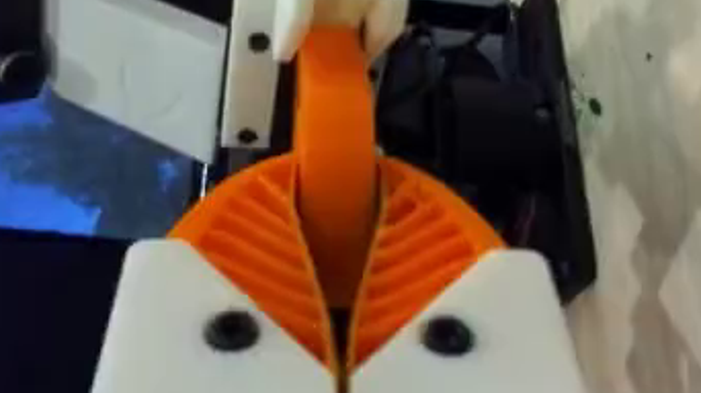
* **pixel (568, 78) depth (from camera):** 17 inches
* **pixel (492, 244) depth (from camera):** 7 inches
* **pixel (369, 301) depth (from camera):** 6 inches
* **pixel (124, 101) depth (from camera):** 13 inches
